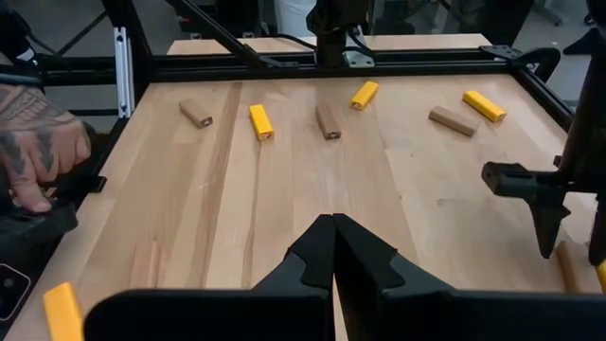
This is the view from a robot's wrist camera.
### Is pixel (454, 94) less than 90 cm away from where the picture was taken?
Yes.

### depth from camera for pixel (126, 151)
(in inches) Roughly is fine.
About 18 in.

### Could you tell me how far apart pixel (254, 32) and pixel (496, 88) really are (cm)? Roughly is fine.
About 229 cm.

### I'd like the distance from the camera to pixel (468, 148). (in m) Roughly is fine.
About 0.46 m.

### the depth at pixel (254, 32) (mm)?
About 2484 mm.

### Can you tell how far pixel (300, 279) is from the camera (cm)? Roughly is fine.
About 6 cm.

